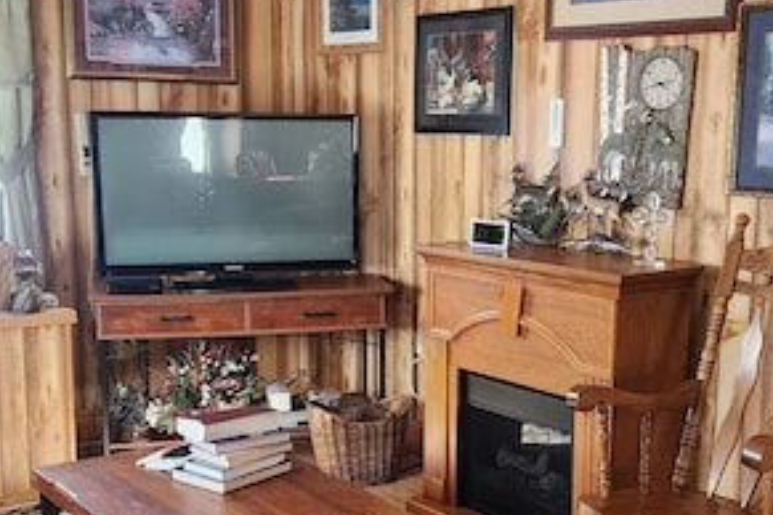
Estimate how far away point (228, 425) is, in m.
2.945
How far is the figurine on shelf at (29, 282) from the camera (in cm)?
416.6
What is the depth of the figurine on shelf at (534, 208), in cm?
395.9
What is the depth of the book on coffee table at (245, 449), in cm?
292.2
